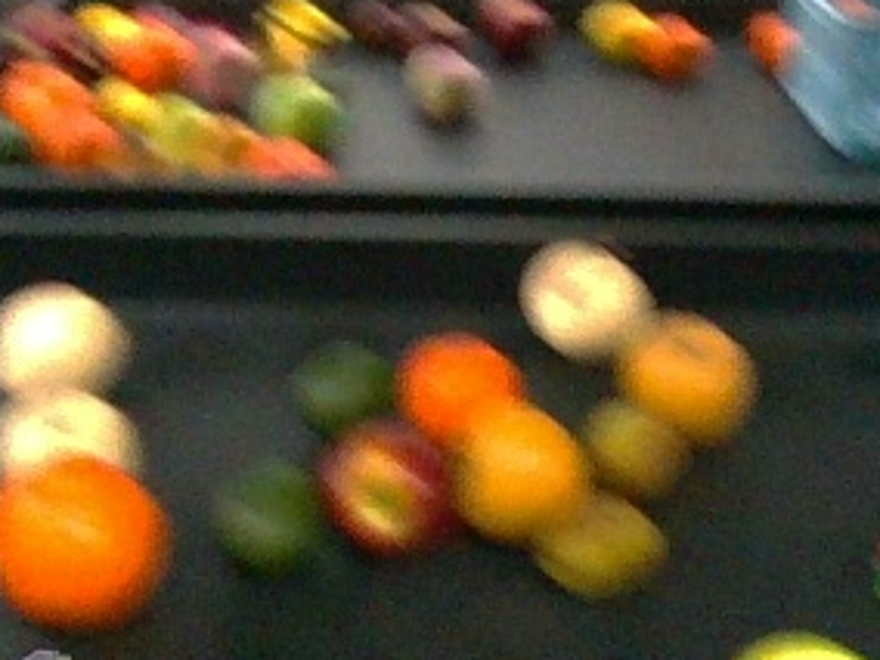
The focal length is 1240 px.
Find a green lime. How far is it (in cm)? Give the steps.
Pixel: (339, 385)
Edges: (298, 405), (388, 363)
Size in the image = √((388 - 298)² + (405 - 363)²) = 99 px
Physical size ≈ 7.3 cm
Depth = focal length × physical size / size in the image = 1240 × 7.3 / 99 = 91.4 cm
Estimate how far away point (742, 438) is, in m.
0.88
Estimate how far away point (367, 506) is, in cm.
75.8
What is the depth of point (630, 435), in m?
0.81
